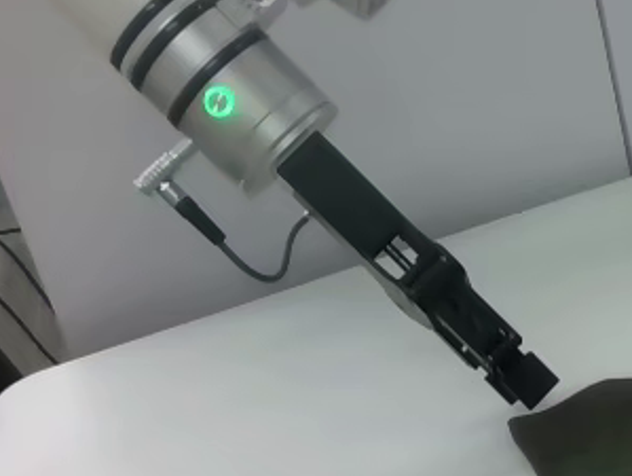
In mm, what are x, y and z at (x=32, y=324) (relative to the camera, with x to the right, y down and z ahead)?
(-444, 138, 2106)

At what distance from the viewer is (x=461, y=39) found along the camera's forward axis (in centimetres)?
84.3

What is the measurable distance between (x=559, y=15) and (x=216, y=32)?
15.55 inches

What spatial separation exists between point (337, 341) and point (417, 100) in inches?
7.65

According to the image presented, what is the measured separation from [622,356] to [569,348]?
1.35 inches

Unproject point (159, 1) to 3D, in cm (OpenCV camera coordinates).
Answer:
(-6.0, -9.2, 51.2)

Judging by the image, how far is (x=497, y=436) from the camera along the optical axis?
23.28 inches

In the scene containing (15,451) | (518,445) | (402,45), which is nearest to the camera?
(518,445)

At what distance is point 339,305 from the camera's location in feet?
2.614

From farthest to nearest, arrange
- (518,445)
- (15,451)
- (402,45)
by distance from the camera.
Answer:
1. (402,45)
2. (15,451)
3. (518,445)

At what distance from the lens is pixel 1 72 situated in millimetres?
825

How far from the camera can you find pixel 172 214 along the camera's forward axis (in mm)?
864

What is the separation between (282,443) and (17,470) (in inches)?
6.13

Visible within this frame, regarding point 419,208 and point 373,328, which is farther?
point 419,208

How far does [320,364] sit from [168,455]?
101mm

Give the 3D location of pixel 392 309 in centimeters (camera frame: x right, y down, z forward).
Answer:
(4.5, 4.3, 76.5)

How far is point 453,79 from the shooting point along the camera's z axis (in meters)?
0.851

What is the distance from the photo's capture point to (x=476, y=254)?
806 mm

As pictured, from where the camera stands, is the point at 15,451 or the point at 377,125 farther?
the point at 377,125

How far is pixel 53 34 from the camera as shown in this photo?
2.682 feet

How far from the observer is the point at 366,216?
514 millimetres

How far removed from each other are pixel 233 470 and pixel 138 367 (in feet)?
0.577
